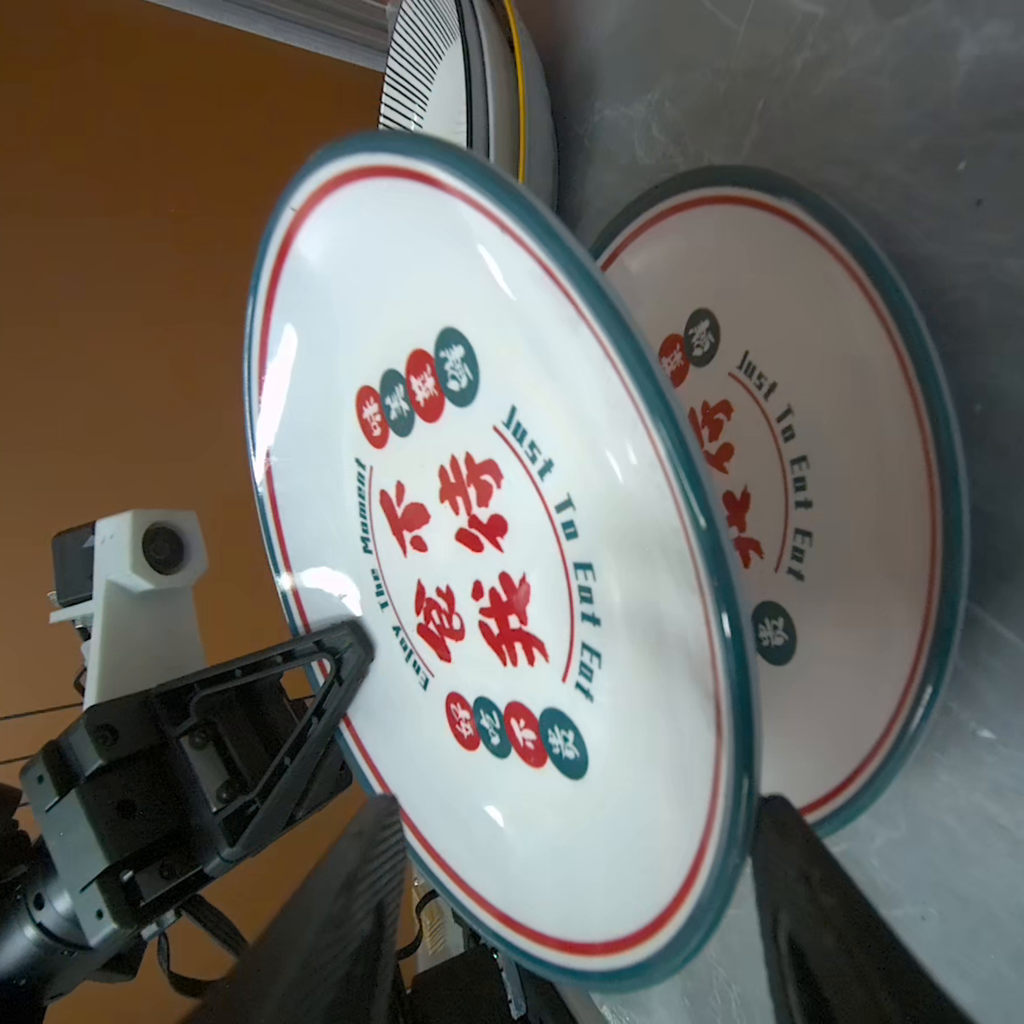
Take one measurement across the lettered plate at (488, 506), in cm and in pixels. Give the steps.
Actual size ≈ 17.2 cm
Edges: (349, 141), (654, 978)
Apparent size = √((654 - 349)² + (978 - 141)²) = 891 px
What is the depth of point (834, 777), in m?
0.158
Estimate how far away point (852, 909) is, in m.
0.068
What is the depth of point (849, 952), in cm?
6.2
